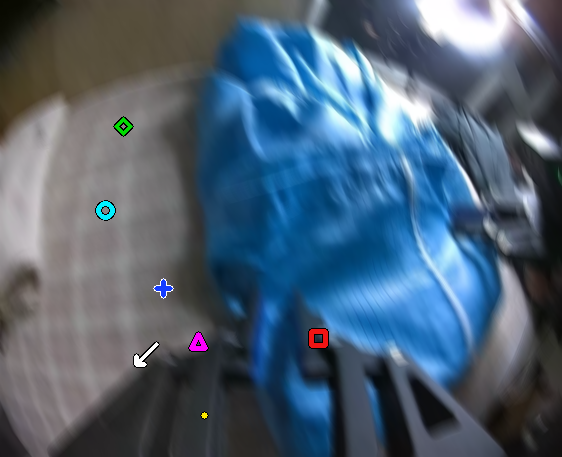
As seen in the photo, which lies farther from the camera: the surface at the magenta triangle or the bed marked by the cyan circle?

The bed marked by the cyan circle.

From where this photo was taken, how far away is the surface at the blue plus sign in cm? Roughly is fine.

Approx. 17 cm.

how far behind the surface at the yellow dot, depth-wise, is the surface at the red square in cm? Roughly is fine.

Approx. 4 cm.

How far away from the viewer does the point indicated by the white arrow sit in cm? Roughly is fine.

Approx. 13 cm.

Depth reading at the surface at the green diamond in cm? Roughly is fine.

Approx. 23 cm.

